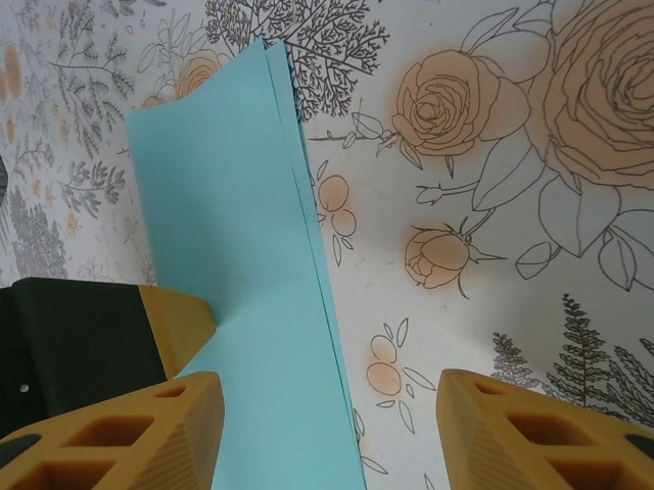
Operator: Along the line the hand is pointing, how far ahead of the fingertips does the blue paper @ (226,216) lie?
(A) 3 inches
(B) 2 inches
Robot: A
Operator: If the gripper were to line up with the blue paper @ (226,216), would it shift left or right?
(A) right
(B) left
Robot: B
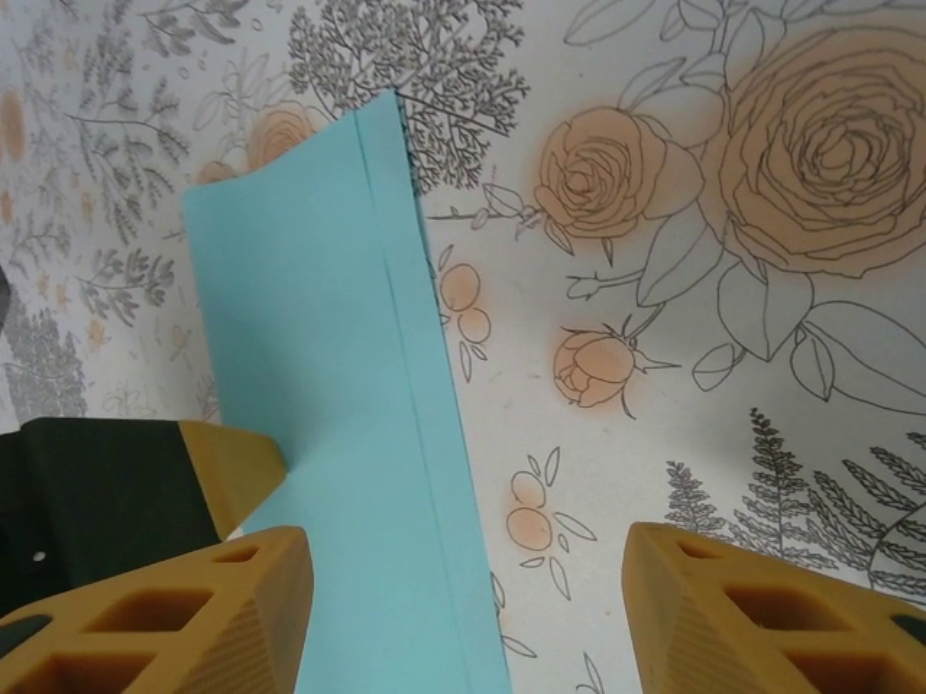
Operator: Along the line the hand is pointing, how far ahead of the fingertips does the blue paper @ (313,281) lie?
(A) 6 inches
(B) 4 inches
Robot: B
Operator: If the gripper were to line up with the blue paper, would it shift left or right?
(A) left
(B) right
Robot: A
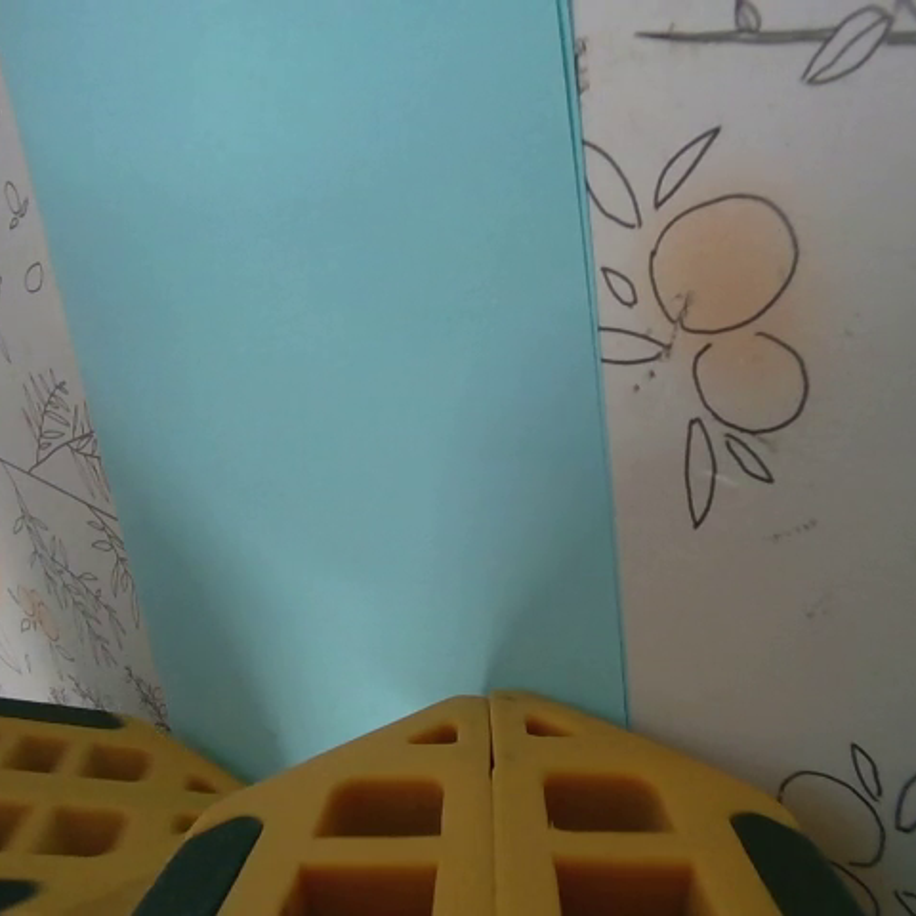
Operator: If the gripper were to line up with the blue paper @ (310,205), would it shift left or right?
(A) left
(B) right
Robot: A
